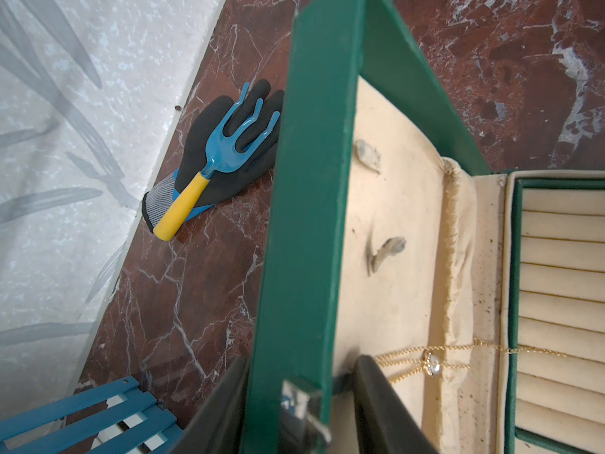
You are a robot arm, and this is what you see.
distant one of the point at <192, 146>, the point at <280, 240> ... The point at <192, 146>.
depth of the point at <430, 229> ... 14.4 centimetres.
the point at <325, 20> camera distance ... 7.5 centimetres.
the point at <55, 286> depth from viewpoint ... 36.5 centimetres.
the point at <381, 148>–the point at <325, 20> distance ... 5.0 centimetres.
